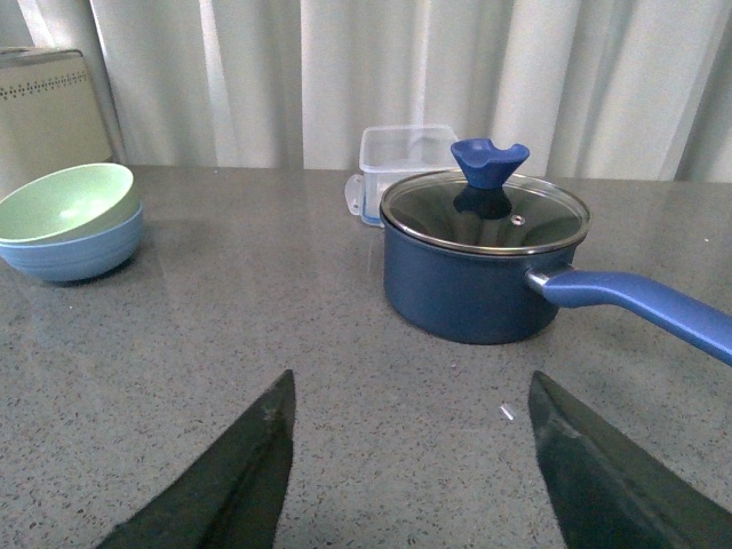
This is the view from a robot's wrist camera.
> Fingertips: closer than 100 mm to the pot handle seen at (692, 320)? (Y/N)
N
